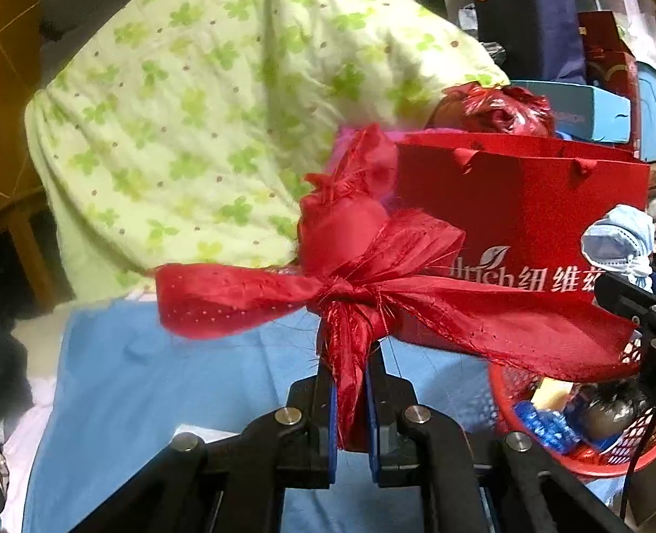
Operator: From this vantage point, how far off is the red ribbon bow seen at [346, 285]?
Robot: Its depth is about 11 centimeters.
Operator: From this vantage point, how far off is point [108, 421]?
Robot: Its depth is about 46 centimeters.
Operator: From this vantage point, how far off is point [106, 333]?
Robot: Its depth is about 65 centimeters.
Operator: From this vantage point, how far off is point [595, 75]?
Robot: Its depth is about 52 centimeters.
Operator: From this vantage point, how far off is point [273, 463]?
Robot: Its depth is about 6 centimeters.
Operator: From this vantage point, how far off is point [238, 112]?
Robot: Its depth is about 98 centimeters.
